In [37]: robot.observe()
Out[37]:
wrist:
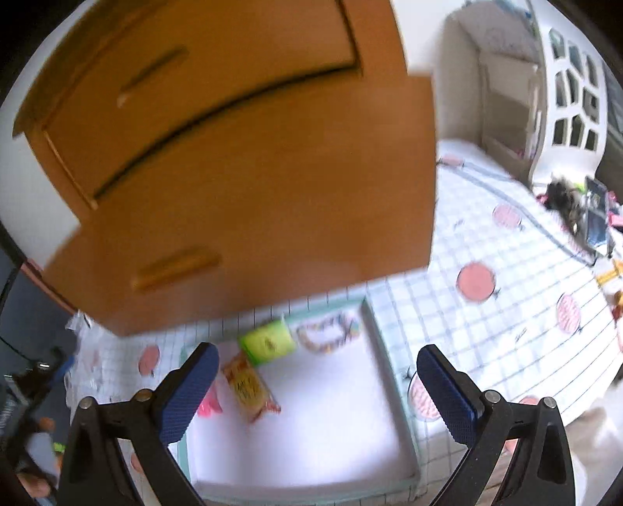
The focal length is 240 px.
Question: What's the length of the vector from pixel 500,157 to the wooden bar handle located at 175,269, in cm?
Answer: Around 77.5 centimetres.

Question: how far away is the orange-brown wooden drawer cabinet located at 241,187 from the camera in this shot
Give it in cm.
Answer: Around 12.2 centimetres.

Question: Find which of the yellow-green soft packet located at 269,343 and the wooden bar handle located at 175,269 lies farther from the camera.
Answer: The yellow-green soft packet.

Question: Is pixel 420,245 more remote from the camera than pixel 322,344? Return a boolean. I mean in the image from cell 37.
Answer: False

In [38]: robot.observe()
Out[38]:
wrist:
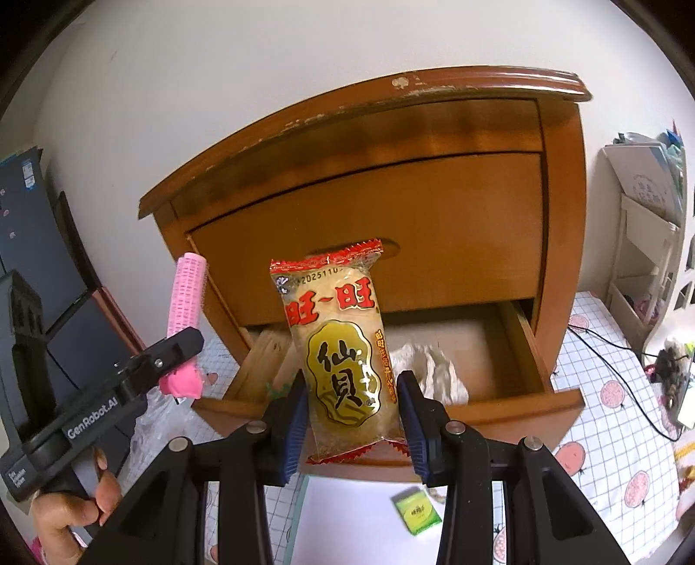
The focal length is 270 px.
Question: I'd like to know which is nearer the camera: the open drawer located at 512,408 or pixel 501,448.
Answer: Pixel 501,448.

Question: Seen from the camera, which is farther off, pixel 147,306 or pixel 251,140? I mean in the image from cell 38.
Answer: Pixel 147,306.

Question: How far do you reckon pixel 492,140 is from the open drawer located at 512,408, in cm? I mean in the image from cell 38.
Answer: Around 20.2 centimetres.

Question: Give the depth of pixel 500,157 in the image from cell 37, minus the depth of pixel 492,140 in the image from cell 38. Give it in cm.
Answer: 30.6 centimetres.

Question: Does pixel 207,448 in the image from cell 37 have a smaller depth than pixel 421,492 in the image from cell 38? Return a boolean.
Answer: True

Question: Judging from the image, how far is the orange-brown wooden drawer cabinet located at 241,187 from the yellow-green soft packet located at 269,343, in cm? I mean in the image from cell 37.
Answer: Around 21.0 centimetres.

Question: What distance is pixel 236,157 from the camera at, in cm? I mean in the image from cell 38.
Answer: Around 18.7 centimetres.

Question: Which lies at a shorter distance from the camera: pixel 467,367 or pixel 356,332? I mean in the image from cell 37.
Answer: Pixel 467,367.

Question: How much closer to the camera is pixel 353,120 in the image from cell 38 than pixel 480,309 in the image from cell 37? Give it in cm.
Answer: 8.7 centimetres.

